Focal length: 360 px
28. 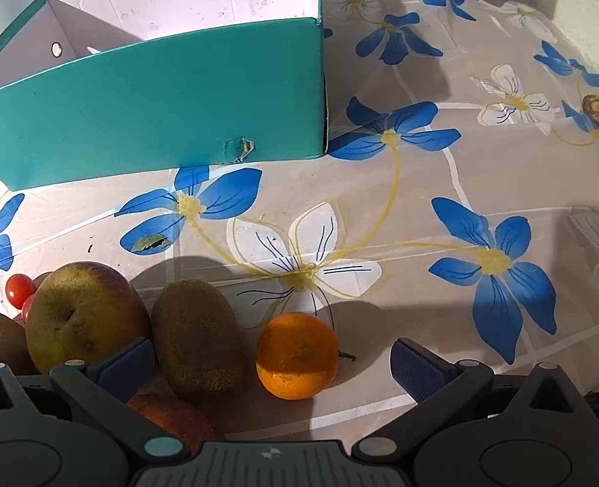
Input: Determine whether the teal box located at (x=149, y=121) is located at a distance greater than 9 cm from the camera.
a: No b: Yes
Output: b
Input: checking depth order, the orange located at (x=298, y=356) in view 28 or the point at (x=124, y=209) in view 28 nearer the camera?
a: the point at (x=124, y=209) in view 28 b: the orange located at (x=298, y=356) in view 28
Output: b
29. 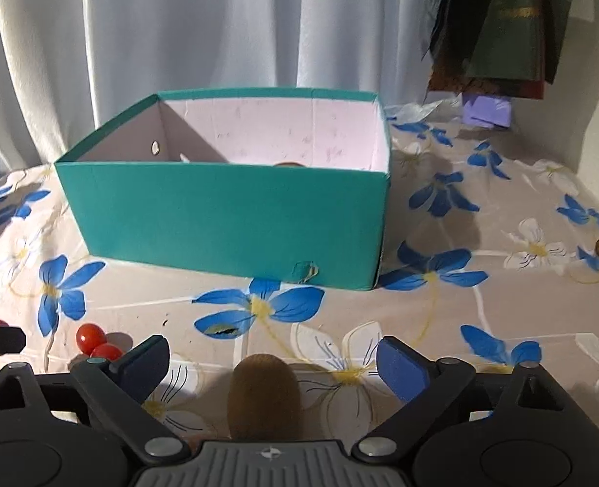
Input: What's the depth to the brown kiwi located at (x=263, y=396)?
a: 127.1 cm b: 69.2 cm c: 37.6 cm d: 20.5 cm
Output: d
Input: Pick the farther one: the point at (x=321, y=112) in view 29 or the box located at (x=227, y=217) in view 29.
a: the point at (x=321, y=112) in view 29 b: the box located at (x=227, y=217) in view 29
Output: a
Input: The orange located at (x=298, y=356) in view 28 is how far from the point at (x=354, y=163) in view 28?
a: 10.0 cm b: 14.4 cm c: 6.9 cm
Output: b
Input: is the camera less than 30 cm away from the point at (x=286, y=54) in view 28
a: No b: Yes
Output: b
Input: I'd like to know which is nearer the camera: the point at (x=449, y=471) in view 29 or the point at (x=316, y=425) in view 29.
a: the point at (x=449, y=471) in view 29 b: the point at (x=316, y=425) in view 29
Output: a
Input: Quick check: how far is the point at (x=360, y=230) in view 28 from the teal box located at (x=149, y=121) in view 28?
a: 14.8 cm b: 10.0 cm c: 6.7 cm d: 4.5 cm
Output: a
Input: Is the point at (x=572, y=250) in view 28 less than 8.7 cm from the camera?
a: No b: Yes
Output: a
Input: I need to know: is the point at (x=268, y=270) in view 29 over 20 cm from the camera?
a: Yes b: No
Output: a
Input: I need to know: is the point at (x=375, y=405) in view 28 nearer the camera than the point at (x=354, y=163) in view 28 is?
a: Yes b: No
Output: a
